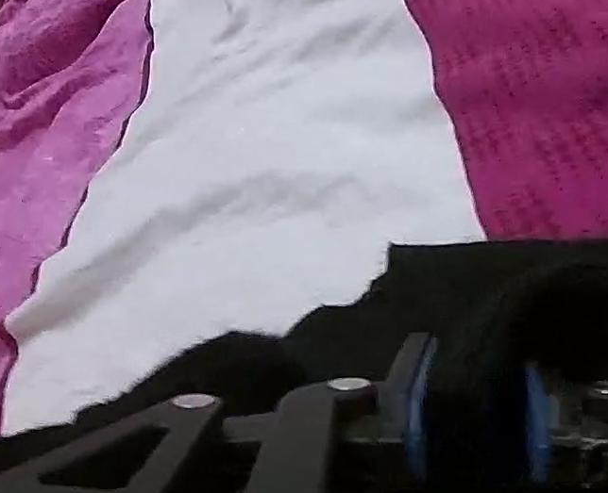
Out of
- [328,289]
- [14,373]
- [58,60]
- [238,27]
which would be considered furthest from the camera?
[58,60]

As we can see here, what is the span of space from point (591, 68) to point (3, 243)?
1.745 feet

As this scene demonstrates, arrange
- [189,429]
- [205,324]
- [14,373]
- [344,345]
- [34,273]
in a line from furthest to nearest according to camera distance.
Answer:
[34,273], [14,373], [205,324], [344,345], [189,429]

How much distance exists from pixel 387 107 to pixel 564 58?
92mm

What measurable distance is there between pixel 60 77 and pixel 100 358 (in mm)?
605

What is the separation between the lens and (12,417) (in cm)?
35.0

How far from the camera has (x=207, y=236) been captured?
342 millimetres

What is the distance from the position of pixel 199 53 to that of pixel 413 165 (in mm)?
352

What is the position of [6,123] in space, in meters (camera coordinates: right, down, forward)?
(-0.399, -0.149, 0.863)

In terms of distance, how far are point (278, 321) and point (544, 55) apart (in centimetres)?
14.4

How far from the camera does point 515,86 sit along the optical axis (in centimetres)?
25.6

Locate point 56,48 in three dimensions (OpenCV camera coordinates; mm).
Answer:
(-338, -248, 871)

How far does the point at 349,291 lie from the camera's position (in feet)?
0.79

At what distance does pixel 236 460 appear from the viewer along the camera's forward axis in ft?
0.29

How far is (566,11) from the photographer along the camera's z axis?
10.14 inches

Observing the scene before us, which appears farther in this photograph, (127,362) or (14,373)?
(14,373)

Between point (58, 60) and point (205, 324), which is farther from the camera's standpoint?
point (58, 60)

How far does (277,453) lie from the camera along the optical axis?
0.08 metres

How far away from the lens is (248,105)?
0.42 m

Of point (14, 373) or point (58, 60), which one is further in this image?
point (58, 60)

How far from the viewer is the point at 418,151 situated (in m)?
0.28

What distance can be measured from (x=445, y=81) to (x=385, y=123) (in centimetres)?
3.2

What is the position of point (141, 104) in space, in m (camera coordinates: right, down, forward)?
(-0.155, -0.128, 0.639)
